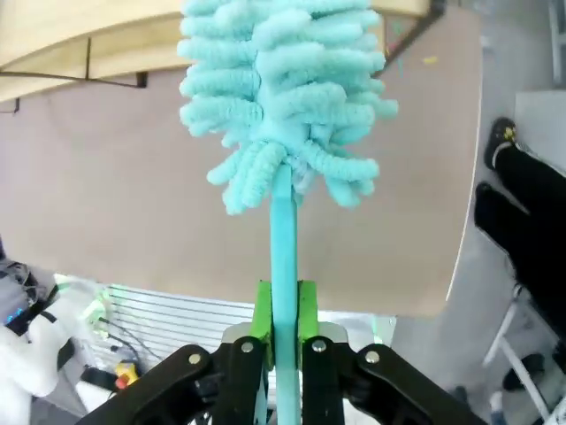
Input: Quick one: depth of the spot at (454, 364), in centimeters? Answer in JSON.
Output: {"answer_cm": 156.9}
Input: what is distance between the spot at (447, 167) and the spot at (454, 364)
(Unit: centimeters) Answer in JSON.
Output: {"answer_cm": 160.0}
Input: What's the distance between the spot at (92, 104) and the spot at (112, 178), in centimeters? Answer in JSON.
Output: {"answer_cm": 16.2}
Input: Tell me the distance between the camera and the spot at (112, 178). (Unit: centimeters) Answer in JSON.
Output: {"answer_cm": 58.9}
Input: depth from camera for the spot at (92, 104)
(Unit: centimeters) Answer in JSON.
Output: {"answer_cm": 54.7}
